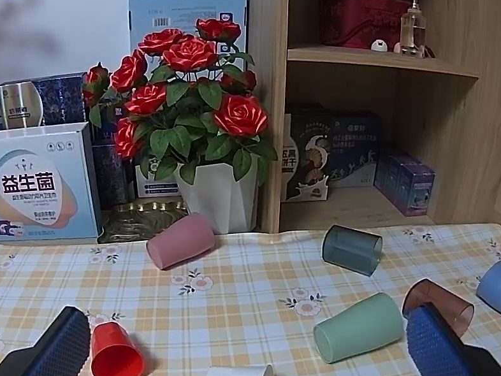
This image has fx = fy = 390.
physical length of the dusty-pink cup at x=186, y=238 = 11.5 cm
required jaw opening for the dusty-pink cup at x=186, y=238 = 6.5 cm
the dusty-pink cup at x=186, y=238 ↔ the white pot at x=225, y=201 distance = 10.3 cm
